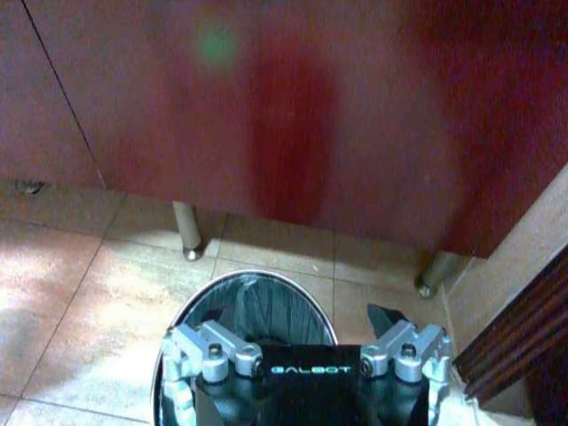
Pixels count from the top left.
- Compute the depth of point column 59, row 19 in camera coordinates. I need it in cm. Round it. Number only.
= 38
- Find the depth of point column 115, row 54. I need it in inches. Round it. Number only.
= 16
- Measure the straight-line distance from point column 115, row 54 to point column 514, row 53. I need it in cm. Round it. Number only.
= 51
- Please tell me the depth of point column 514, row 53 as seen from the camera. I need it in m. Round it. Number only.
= 0.34
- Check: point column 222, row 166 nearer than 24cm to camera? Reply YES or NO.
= NO.
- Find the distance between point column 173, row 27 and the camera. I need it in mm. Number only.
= 366
